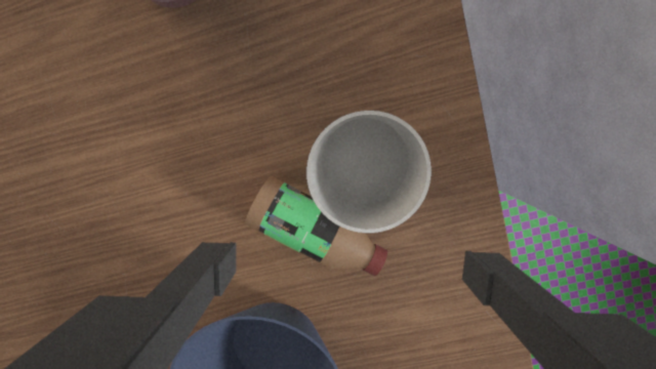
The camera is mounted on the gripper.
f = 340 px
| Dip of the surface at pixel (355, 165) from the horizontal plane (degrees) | 0 deg |
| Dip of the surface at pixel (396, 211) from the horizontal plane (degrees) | 89 deg |
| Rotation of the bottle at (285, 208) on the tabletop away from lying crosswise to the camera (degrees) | 27 deg |
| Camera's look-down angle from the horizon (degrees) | 79 deg |
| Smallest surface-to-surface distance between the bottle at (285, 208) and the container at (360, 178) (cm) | 0.5 cm |
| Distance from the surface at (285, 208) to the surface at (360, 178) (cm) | 8.8 cm |
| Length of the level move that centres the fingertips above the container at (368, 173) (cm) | 1.8 cm |
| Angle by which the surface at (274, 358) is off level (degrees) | 0 deg |
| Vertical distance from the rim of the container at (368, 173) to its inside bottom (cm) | 8.1 cm |
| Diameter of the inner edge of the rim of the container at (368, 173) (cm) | 9.4 cm |
